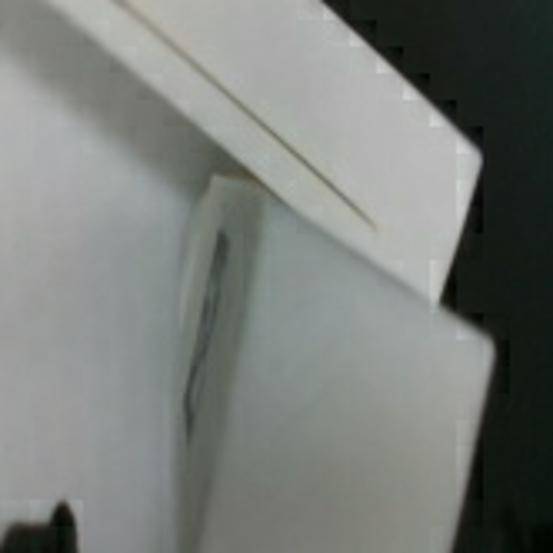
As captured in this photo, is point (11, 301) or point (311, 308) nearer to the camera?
point (311, 308)

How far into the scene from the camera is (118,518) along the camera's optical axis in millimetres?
162

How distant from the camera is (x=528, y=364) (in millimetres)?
178

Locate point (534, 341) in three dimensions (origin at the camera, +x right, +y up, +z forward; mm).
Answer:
(84, -12, 177)

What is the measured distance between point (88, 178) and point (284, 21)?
0.06 meters

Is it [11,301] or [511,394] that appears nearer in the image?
[11,301]

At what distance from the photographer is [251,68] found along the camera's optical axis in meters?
0.12

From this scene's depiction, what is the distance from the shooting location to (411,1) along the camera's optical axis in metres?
0.15

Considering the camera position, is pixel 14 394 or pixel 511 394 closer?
pixel 14 394

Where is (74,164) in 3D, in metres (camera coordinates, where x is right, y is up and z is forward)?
(-0.056, 0.018, 0.145)

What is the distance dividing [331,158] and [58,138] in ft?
0.25

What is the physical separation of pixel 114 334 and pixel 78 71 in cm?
4.3

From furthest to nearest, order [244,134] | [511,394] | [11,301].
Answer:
[511,394] → [11,301] → [244,134]

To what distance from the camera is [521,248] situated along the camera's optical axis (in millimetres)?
171

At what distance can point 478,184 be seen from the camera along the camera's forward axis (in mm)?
165

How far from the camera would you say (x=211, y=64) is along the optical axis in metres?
0.12

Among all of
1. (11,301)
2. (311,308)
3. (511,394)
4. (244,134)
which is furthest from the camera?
(511,394)

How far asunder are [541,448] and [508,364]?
0.073ft

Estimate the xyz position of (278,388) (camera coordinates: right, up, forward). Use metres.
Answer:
(0.000, -0.009, 0.073)

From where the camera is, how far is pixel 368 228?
0.13 meters

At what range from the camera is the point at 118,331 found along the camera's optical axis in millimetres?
154

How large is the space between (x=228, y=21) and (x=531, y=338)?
0.12 metres
